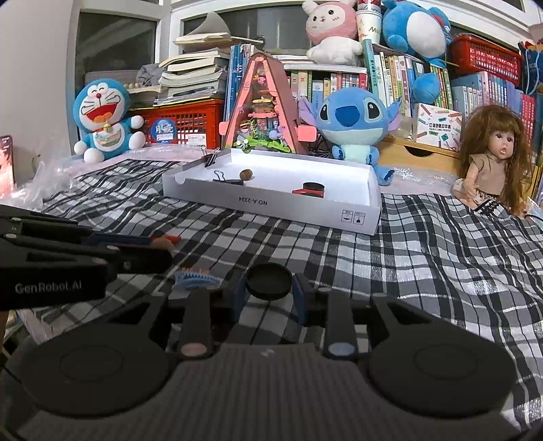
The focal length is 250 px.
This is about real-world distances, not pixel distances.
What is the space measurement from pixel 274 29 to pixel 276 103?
0.524 metres

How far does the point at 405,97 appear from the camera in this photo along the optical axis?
516 mm

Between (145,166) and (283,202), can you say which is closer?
(283,202)

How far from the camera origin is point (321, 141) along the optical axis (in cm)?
52.8

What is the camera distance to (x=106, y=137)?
580mm

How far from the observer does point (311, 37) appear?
0.596 meters

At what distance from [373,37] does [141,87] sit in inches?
26.42

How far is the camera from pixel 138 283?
0.194 meters

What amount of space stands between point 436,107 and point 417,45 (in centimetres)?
17.5

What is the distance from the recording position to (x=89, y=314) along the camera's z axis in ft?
0.494

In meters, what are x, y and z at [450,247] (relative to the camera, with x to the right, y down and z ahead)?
(0.226, 0.039, 0.253)

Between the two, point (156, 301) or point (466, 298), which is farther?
point (466, 298)

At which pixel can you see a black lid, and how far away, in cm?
(268, 281), 15.0 cm

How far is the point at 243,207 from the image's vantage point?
0.316 metres

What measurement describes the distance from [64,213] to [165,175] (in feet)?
0.582

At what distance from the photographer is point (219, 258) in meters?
0.230

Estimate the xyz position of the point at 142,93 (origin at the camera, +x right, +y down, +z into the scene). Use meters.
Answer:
(-0.375, -0.364, 0.618)
